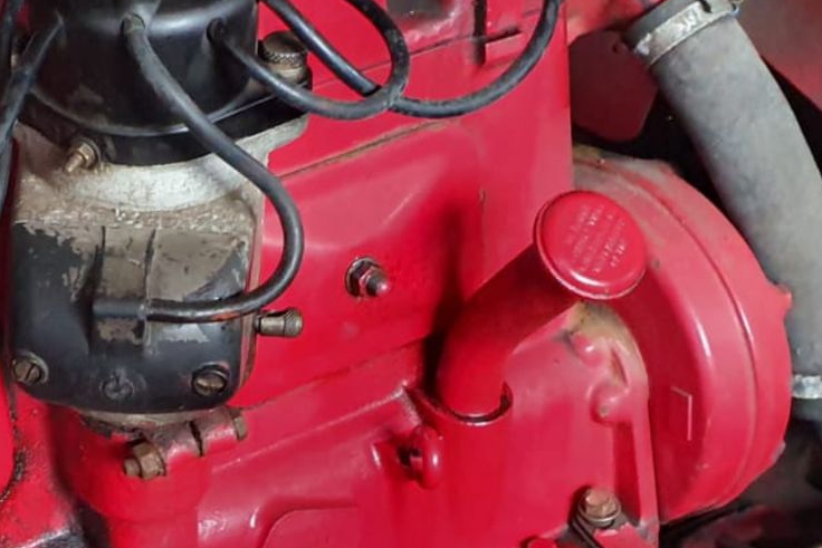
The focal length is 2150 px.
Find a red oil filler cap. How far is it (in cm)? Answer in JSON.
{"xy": [538, 295], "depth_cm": 78.2}
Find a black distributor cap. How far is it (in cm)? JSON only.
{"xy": [177, 18], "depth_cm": 62.9}
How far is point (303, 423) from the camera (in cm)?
85.7
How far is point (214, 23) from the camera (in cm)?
63.3
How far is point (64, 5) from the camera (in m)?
0.64
